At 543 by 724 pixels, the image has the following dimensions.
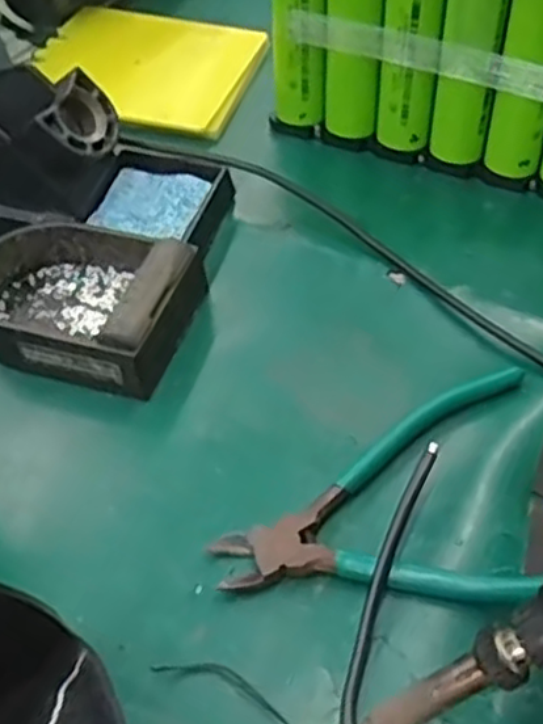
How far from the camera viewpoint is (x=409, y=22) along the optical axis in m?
0.429

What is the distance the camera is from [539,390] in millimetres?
368

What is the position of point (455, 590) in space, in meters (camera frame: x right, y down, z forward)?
(0.070, 0.086, 0.304)

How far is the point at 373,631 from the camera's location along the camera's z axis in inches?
11.99

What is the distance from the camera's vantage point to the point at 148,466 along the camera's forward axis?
0.360 meters

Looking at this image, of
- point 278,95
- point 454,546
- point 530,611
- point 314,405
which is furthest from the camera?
point 278,95

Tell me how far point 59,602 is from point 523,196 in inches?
12.93

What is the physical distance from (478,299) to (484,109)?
0.396ft

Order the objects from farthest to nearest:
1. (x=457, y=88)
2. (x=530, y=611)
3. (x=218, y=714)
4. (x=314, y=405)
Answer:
(x=457, y=88) > (x=314, y=405) > (x=218, y=714) > (x=530, y=611)

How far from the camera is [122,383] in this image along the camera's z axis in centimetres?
37.6

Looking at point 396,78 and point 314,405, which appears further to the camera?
point 396,78

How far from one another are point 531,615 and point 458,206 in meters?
0.284

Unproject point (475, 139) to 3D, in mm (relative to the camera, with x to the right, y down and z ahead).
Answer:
(120, -131, 469)

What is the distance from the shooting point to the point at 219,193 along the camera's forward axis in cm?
45.9

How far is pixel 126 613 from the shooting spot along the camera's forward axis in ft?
1.045

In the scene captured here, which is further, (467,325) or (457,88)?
(457,88)

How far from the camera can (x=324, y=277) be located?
1.410ft

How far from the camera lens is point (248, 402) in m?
0.381

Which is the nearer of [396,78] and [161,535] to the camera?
[161,535]

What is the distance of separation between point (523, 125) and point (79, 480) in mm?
301

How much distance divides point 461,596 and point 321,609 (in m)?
0.053

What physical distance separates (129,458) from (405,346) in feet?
0.462

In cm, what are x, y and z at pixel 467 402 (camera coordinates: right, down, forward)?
(8.9, 1.8, 36.2)
